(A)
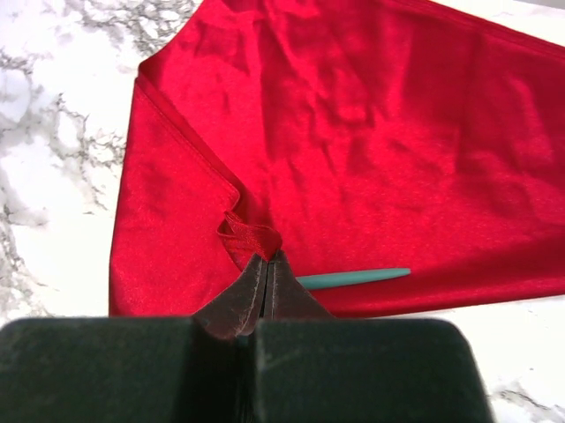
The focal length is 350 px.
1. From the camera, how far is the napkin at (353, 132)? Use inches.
9.1
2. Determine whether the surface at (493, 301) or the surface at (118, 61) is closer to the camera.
surface at (493, 301)
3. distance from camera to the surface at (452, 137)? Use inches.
8.3
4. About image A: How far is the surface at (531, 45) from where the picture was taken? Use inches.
8.3
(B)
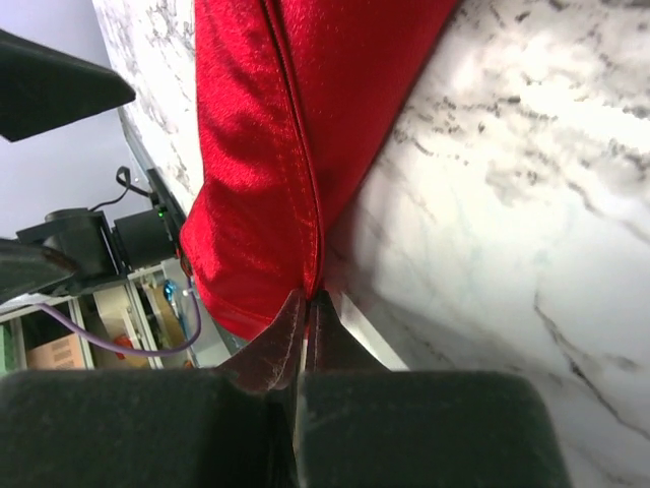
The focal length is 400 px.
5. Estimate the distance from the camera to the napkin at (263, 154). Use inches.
4.1
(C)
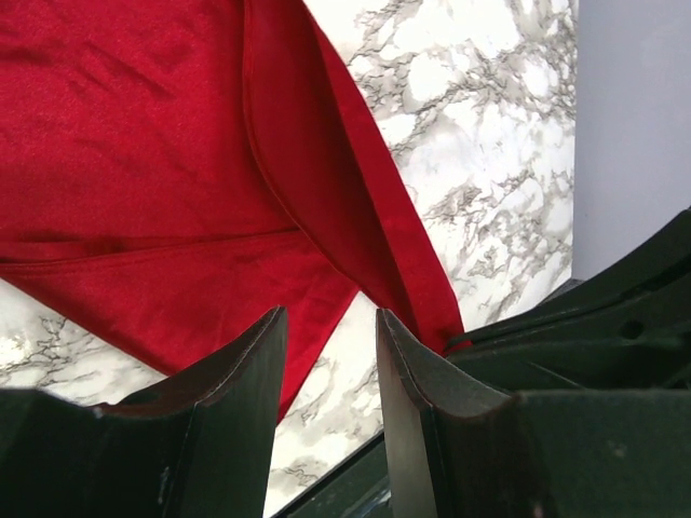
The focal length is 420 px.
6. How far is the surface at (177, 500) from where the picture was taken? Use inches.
2.4
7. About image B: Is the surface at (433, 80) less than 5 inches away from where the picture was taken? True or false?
true
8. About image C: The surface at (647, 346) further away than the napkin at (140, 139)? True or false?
false
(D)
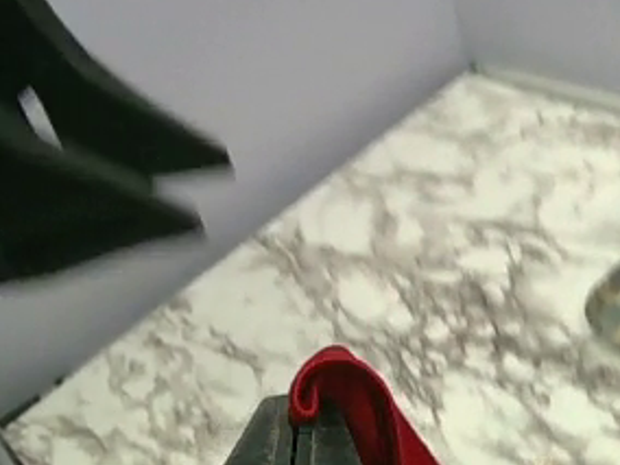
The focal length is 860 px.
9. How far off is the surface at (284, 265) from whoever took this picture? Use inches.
36.9
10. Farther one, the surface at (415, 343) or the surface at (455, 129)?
surface at (455, 129)
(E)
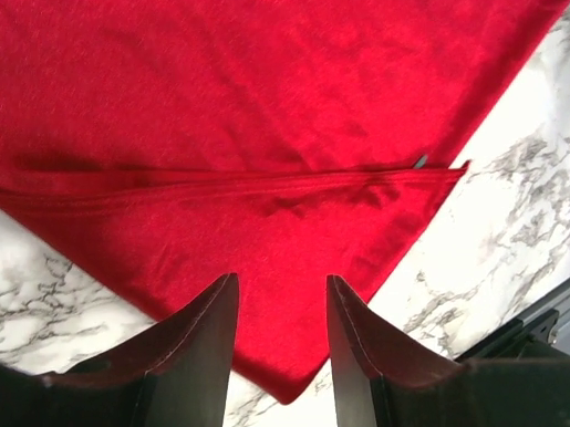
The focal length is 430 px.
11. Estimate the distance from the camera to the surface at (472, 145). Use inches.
13.5
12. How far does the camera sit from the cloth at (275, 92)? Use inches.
8.6
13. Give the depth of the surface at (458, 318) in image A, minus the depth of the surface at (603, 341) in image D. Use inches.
-20.7
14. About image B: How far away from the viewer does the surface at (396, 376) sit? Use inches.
1.3
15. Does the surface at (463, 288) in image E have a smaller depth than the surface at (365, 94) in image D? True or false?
true
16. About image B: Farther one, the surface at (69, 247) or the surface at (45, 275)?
surface at (69, 247)
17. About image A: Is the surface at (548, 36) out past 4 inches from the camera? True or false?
true
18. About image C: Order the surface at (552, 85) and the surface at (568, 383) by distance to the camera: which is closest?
surface at (568, 383)
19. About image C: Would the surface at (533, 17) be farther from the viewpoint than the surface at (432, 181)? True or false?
true
